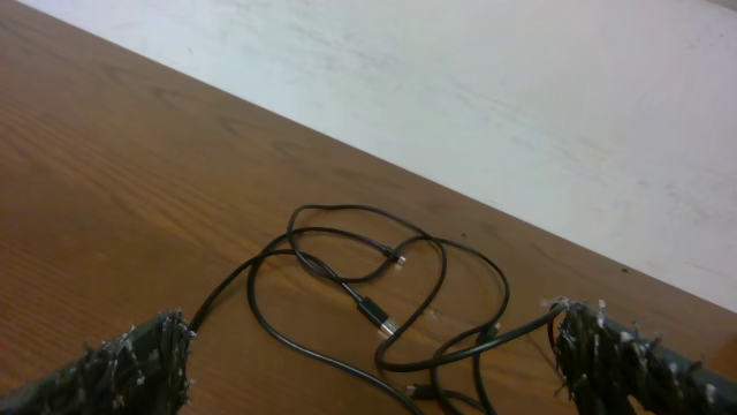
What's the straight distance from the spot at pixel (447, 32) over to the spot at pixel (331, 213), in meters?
I'd say 0.302 m.

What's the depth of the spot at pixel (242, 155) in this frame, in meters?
0.482 m from the camera.

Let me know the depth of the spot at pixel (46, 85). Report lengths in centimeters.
Somewhere near 45.7 cm.

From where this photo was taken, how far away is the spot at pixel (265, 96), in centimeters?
Maybe 61.7 cm.

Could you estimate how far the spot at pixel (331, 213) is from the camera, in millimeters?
Around 439 mm.

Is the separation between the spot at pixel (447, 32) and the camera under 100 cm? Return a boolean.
True

